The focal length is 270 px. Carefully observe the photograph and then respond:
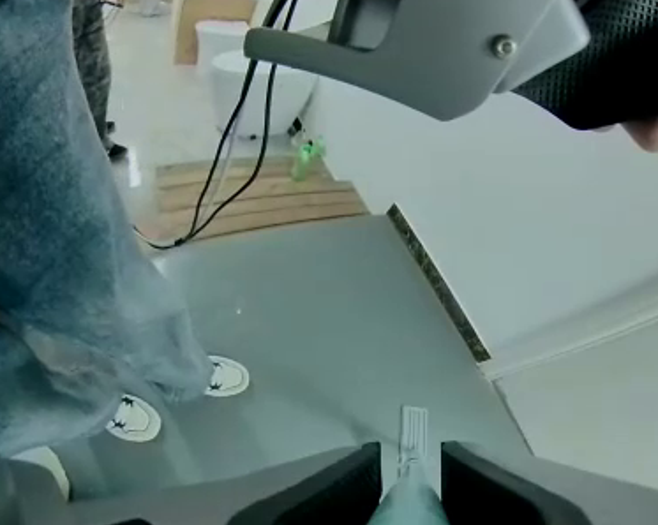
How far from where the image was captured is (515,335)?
1.012m

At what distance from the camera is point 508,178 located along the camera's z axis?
950 mm

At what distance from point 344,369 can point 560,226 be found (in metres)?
1.034

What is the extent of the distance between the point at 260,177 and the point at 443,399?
5.361 ft

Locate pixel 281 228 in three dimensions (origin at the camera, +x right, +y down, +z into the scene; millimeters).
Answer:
(-224, -162, 1301)

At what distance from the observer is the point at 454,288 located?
50.46 inches

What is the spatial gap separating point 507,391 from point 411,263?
897 millimetres

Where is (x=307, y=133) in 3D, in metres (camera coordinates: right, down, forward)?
(-0.203, -1.054, 2.178)

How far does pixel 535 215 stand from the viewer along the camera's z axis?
0.876 m

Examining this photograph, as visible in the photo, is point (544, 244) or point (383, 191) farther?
point (383, 191)

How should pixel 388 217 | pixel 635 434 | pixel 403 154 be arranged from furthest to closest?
pixel 388 217 → pixel 403 154 → pixel 635 434

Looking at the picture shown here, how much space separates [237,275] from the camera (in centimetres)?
108.8

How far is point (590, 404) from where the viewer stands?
695 mm

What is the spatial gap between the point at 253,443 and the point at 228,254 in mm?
720

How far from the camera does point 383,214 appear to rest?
161.2 cm

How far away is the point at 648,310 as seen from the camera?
0.494m

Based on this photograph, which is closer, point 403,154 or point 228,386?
point 228,386

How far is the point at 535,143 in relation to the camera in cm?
82.8

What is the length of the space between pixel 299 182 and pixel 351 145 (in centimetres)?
43.0

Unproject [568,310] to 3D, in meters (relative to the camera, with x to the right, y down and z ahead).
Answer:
(0.968, 0.171, 0.790)

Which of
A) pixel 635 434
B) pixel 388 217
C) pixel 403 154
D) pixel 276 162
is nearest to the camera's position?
pixel 635 434

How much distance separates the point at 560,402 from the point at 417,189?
1334 mm

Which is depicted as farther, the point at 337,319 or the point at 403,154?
the point at 403,154
